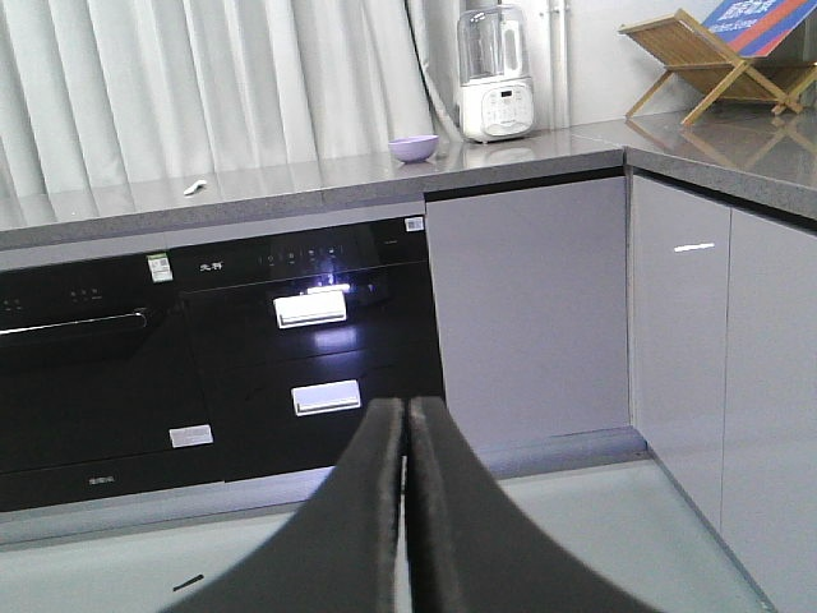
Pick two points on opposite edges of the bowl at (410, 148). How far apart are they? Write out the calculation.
Actual span: about 11.3 cm
Edges: (392, 151), (436, 146)
Span in the image = sqrt((436 - 392)^2 + (151 - 146)^2) = 44 px
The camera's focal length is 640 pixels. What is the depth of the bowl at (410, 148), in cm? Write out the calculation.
Distance from the camera = focal length * actual span / span in the image = 640 * 11.3 / 44 = 164.4 cm
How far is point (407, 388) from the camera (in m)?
1.603
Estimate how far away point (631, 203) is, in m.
1.456
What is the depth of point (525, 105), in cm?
180.9
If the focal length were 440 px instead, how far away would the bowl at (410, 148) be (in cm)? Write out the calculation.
Distance from the camera = focal length * actual span / span in the image = 440 * 11.3 / 44 = 113.0 cm
